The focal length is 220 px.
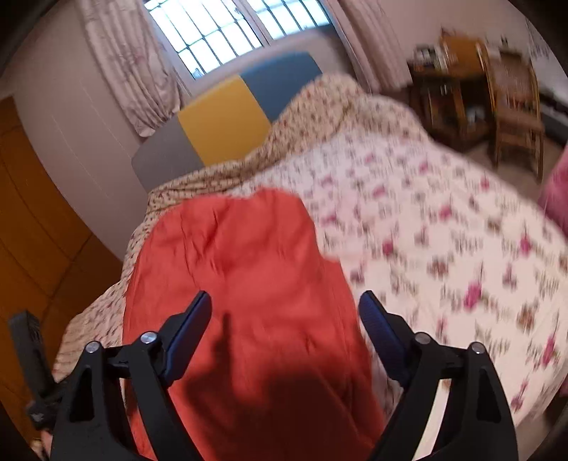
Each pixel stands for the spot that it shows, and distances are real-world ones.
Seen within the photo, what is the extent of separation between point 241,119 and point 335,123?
452 millimetres

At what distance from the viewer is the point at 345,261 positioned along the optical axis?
0.272m

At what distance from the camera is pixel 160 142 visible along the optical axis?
3.120 feet

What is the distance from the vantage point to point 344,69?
1.084m

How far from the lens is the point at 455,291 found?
6.61 inches

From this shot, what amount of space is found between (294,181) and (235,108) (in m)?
0.733

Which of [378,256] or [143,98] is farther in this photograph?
[143,98]

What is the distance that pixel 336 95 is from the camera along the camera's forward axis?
86.7cm

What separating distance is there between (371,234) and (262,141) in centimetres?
87.3

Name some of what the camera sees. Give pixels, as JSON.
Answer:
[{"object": "orange wardrobe", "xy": [32, 220]}]

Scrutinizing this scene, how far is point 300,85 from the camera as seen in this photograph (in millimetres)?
914

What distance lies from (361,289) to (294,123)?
95.2cm

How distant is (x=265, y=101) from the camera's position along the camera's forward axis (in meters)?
0.926

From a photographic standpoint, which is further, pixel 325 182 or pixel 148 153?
pixel 148 153

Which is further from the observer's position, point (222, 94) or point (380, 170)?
point (222, 94)

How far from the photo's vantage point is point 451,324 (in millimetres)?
150

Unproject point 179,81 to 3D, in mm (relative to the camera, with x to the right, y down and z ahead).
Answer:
(-625, -927, 936)

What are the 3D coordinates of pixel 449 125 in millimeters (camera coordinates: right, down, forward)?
(1133, -776, 1026)
